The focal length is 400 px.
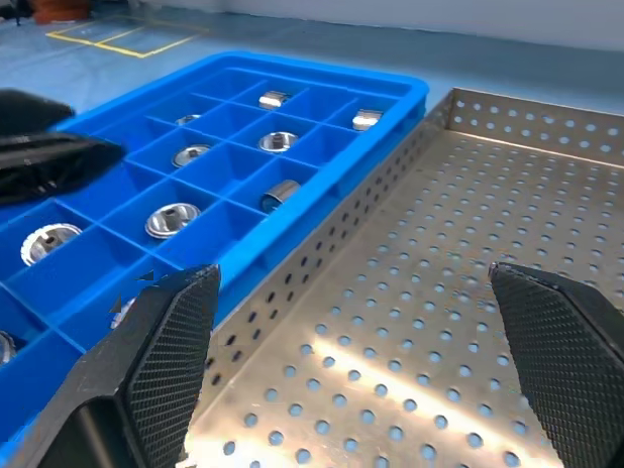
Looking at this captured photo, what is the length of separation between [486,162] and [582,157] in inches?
3.35

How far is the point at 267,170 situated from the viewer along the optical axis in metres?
0.304

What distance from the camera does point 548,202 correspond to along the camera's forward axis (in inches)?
12.46

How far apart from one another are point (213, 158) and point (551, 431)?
0.299m

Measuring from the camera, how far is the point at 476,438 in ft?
0.615

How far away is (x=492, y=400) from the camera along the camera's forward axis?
0.200 meters

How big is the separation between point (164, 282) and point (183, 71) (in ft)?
1.291

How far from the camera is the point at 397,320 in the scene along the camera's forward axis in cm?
24.2

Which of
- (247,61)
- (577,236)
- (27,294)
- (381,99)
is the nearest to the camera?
(27,294)

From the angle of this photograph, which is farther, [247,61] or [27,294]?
[247,61]

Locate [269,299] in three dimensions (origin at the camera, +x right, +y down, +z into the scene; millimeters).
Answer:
(-24, 37, 226)

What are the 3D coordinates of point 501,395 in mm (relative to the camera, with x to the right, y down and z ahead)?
(97, 83, 202)

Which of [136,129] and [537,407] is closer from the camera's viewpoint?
[537,407]

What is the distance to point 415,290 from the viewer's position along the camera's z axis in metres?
0.258

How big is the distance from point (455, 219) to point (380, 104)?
0.133 metres

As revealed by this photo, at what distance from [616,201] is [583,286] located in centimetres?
30.2

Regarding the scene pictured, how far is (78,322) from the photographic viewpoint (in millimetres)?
204

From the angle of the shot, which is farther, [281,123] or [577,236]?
[281,123]

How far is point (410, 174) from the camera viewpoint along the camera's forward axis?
0.356m

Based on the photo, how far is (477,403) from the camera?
0.200 metres

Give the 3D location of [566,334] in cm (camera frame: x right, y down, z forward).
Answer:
(4.7, 1.9, 7.3)

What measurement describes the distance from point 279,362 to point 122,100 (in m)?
0.289

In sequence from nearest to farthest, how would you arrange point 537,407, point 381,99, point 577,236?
1. point 537,407
2. point 577,236
3. point 381,99
